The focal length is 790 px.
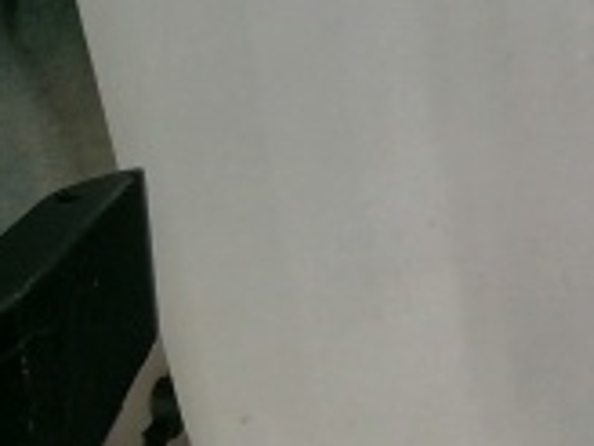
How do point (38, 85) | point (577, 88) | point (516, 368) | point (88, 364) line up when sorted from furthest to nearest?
1. point (38, 85)
2. point (516, 368)
3. point (577, 88)
4. point (88, 364)

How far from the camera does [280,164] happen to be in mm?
222

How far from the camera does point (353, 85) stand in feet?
0.697

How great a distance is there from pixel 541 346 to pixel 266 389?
0.081 m

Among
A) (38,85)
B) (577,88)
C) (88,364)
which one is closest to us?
(88,364)

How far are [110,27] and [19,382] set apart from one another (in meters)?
0.170

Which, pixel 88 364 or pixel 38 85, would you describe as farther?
pixel 38 85

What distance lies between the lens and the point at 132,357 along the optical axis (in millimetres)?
98

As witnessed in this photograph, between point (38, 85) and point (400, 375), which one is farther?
point (38, 85)

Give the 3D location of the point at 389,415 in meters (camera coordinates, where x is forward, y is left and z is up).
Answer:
(0.231, -0.027, -0.055)

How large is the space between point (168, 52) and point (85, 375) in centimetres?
15.2

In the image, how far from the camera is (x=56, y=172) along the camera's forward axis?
0.347 metres

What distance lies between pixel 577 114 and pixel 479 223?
0.039m

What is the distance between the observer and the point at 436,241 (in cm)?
21.6

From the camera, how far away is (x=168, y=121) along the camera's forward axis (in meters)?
0.228

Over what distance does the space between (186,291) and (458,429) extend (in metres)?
0.088

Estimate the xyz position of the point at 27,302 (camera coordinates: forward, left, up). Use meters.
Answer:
(0.074, 0.024, -0.007)

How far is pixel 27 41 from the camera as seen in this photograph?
1.114 ft

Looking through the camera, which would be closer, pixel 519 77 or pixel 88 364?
pixel 88 364

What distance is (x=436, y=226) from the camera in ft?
0.706

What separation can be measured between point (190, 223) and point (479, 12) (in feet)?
0.332

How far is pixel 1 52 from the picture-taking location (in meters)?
0.340

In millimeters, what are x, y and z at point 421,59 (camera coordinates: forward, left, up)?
(206, -34, 44)
